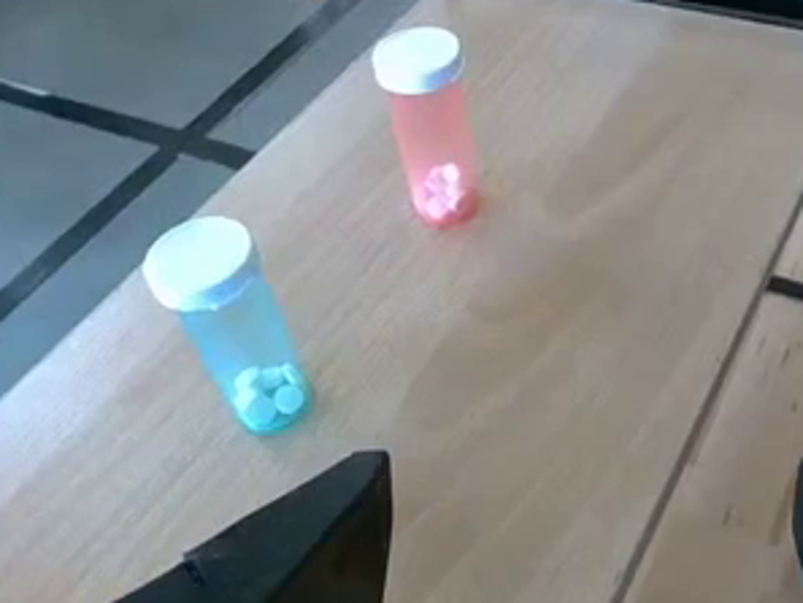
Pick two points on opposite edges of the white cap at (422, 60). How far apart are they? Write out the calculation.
Real size ≈ 2.7 cm
Opposite edges: (371, 60), (460, 60)
Apparent size = 460 − 371 = 89 px
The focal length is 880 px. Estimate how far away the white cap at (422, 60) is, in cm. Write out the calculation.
Depth = focal length × real size / apparent size = 880 × 2.7 / 89 = 26.7 cm
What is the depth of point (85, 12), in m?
2.576
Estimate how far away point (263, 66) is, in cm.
231.8
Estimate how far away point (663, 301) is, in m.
0.268
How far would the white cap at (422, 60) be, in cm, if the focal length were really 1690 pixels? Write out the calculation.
Depth = focal length × real size / apparent size = 1690 × 2.7 / 89 = 51.3 cm
